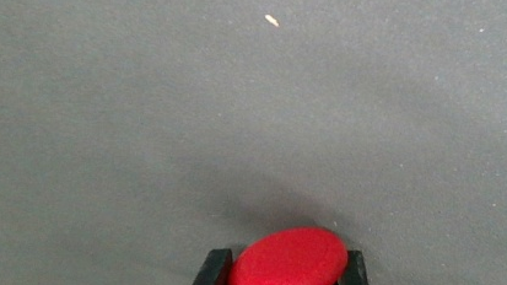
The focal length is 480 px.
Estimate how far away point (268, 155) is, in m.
0.163
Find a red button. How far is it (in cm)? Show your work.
Location: (292, 265)
Opposite edges: (230, 284), (347, 250)
Size in pixels = √((347 - 230)² + (284 - 250)²) = 122 px
True size ≈ 3.6 cm
Distance = focal length × true size / size in pixels = 480 × 3.6 / 122 = 14.2 cm
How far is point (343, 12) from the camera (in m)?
0.152
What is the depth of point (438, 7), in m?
0.150
